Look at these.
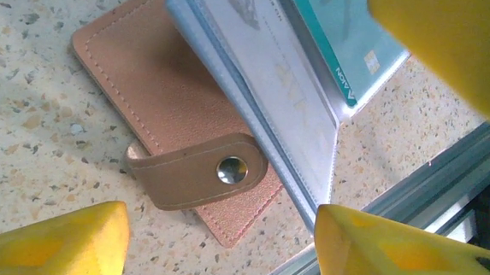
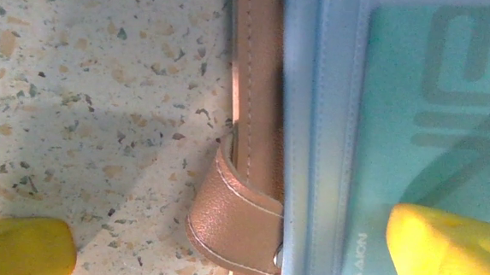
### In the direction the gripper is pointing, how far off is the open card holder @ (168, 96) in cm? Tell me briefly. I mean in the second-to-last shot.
4.3 cm or so.

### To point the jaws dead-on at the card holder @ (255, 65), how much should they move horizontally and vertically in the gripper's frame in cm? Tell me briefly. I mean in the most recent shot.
Jog 0.8 cm to the right and 4.2 cm up.

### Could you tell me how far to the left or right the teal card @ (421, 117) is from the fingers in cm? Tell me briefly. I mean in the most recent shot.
Roughly 5.2 cm to the right.

